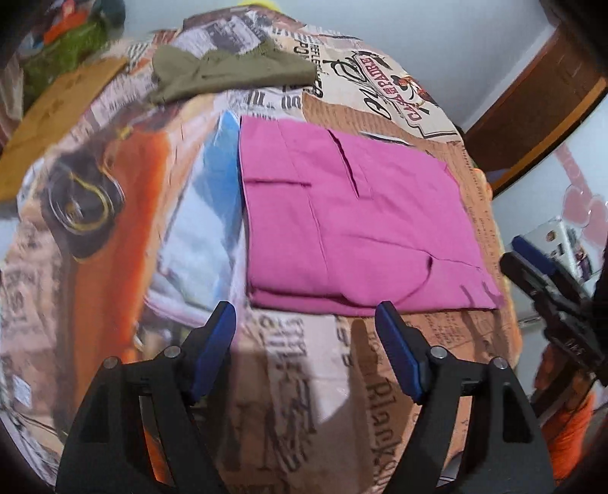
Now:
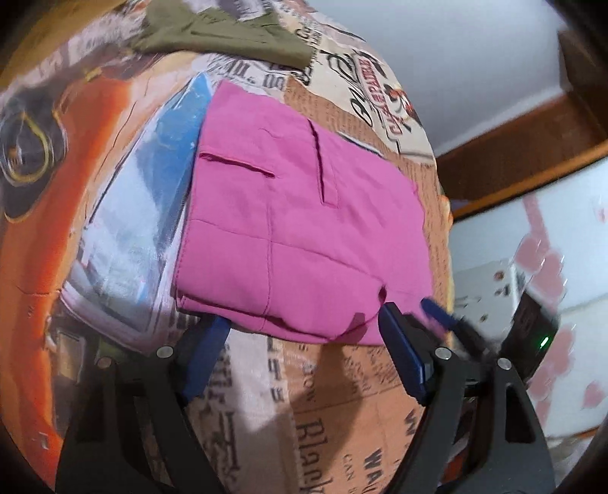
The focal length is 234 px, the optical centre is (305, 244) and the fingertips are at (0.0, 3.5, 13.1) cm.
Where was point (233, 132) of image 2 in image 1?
[267, 157]
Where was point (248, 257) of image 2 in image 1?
[305, 251]
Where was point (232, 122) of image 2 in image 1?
[264, 149]
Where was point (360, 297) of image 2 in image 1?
[409, 269]
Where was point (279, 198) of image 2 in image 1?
[320, 201]
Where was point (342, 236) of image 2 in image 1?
[383, 222]
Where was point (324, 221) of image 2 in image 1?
[363, 212]
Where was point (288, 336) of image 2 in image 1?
[350, 311]
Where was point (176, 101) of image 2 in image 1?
[213, 139]
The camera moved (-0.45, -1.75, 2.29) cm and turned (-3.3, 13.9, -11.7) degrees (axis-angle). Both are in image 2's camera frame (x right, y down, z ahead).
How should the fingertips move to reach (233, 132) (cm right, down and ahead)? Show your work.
Same point in image 1: (267, 157)
Lens distortion: too large to triangulate
Depth ≈ 13.9 cm
Right of the camera ≈ -4.8 cm
Down from the camera ≈ -7.6 cm
From the fingertips = (right, down, depth) − fingertips = (-4.8, -7.6, 13.9) − (0.0, 3.5, 13.1) = (-4.8, -11.1, 0.8) cm
Between the fingers? no
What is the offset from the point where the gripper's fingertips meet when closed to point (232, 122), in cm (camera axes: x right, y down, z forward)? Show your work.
Same point in image 1: (264, 149)
Lens distortion: too large to triangulate
Depth ≈ 14.2 cm
Right of the camera ≈ -5.1 cm
Down from the camera ≈ -8.5 cm
From the fingertips = (right, down, depth) − fingertips = (-5.1, -8.5, 14.2) − (0.0, 3.5, 13.1) = (-5.1, -12.0, 1.1) cm
Between the fingers? no
